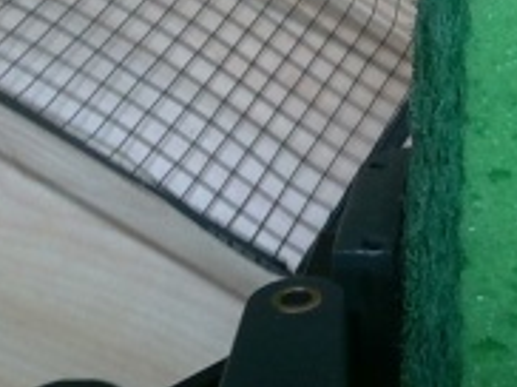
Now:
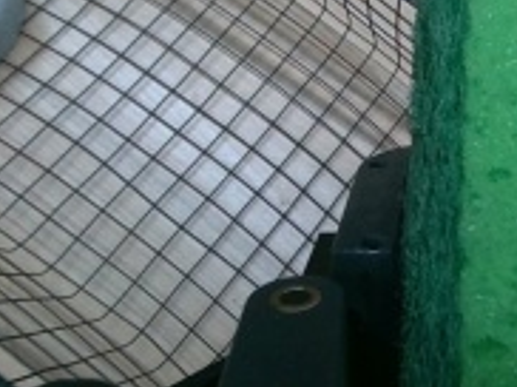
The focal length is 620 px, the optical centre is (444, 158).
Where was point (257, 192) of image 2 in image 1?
[197, 51]
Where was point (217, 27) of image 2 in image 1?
out of view
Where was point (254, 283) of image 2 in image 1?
[199, 114]
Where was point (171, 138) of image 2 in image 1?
[128, 17]
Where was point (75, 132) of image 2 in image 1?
[52, 17]
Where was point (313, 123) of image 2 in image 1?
[237, 2]
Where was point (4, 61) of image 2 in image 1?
out of view
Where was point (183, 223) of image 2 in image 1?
[142, 76]
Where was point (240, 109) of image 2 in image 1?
out of view
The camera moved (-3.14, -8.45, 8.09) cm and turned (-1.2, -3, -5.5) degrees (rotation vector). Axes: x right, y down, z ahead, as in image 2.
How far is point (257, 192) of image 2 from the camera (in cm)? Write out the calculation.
Same point in image 1: (197, 51)
Lens distortion: small
With the camera's turn undone = (197, 51) rotated by (1.2, 3, 5.5) degrees = (245, 18)
Shift in y = 18 - 192 = -174 px
Pixels from centre = 18 - 158 = -140 px
Depth = (focal length * move down - pixels from centre * move ahead) / shift = (620 * (-8.45) - (-140) * 8.09) / (-174) = (-5239 - (-1132.6)) / (-174) = -4106.4 / (-174) = 23.6 cm
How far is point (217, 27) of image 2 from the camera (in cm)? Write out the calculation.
Same point in image 1: out of view, so can't triangulate
Depth by eye: about 25.4 cm
